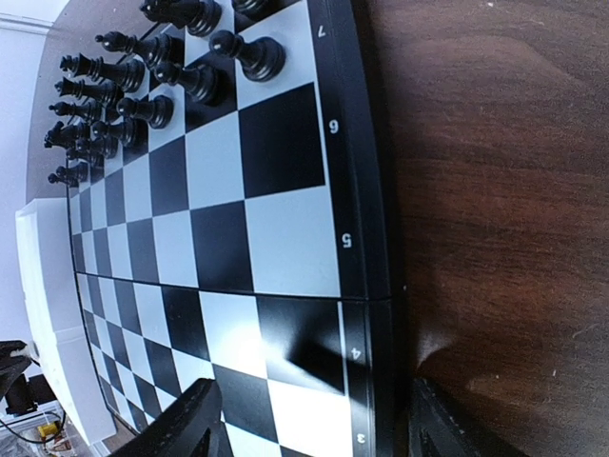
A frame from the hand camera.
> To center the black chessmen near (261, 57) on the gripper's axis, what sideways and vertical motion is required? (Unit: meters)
0.017 meters to the left, then 0.099 meters up
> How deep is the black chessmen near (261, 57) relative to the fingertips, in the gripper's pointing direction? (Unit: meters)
0.041 meters
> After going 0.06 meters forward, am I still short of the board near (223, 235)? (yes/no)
No
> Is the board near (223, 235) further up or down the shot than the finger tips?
Up
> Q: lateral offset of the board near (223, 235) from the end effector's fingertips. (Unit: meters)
0.033 meters to the left
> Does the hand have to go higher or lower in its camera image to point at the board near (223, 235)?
Up
